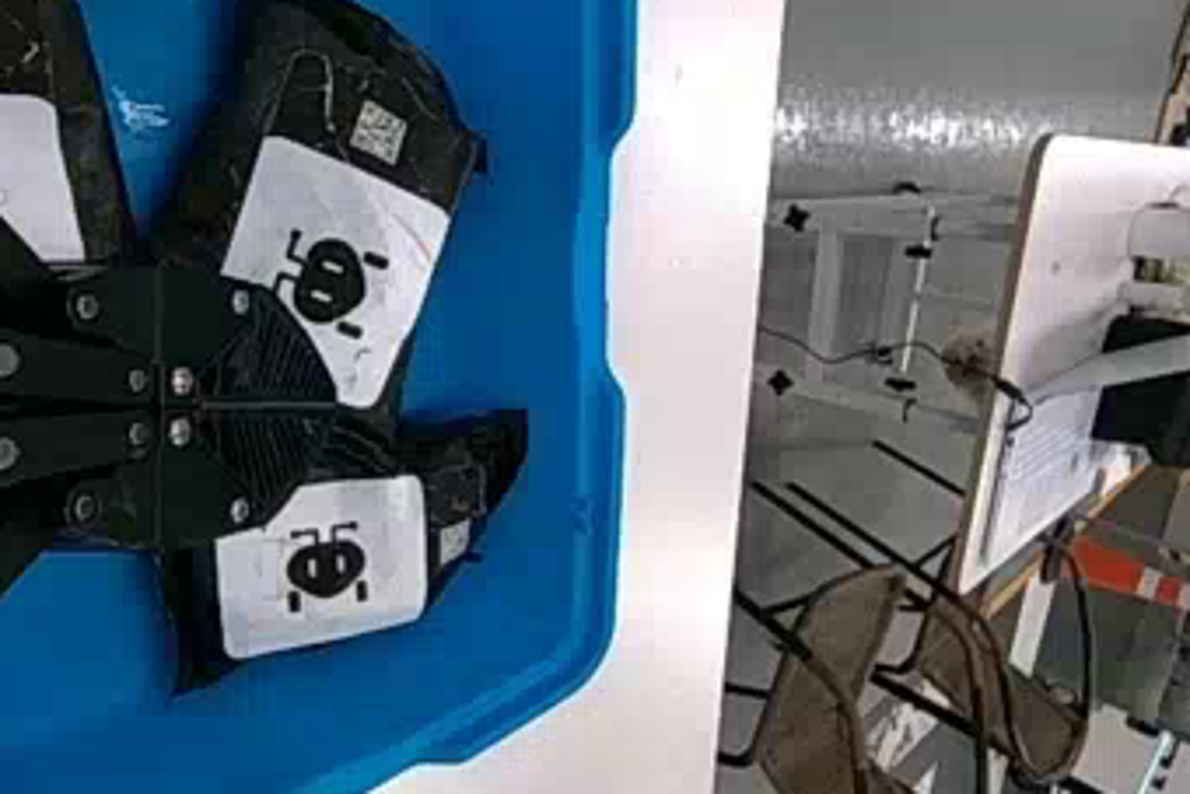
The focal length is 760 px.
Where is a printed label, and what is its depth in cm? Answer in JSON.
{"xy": [337, 243], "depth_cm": 21.6}
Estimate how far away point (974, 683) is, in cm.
155.2
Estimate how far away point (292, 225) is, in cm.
21.0
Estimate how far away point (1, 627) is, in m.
0.217
